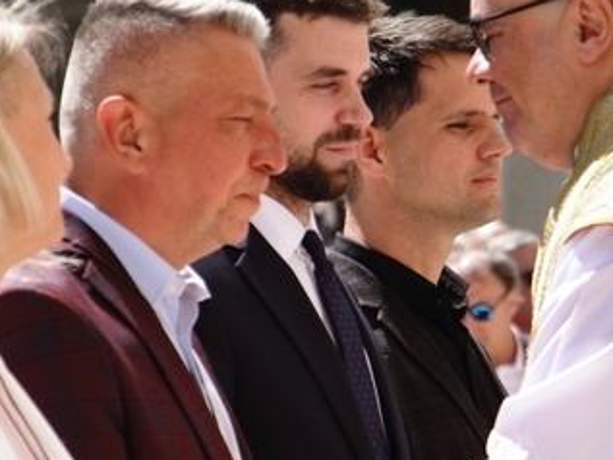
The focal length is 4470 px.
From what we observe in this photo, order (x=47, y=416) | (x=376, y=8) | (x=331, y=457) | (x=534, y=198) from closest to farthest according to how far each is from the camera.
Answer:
(x=47, y=416) < (x=331, y=457) < (x=376, y=8) < (x=534, y=198)

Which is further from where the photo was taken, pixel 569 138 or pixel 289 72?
pixel 289 72

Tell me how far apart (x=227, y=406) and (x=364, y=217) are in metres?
2.30

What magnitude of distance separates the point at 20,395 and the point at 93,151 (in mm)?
1354

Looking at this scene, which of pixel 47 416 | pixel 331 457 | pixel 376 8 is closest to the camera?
pixel 47 416

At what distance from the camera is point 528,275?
1694 centimetres

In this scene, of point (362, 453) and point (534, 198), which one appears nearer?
point (362, 453)

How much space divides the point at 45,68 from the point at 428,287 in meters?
2.76

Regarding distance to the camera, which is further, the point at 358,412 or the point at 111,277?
the point at 358,412

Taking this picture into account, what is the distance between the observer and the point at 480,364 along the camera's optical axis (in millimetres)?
9538

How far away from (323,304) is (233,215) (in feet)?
4.46

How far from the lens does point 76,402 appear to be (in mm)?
6389

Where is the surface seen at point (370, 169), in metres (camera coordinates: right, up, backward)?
(0.14, 0.13, -9.52)

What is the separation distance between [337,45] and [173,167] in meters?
1.90

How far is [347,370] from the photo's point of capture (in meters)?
8.22

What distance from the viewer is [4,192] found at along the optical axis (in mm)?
5754

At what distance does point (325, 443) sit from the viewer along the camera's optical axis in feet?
25.7

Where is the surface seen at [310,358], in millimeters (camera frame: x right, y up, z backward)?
(7, -229, -7982)

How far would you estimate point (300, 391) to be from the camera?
789 cm

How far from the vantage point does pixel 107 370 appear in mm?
6467

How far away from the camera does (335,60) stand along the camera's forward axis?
351 inches

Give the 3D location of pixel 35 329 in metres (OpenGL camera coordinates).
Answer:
(-0.39, -0.14, -6.50)

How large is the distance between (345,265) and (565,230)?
102 inches
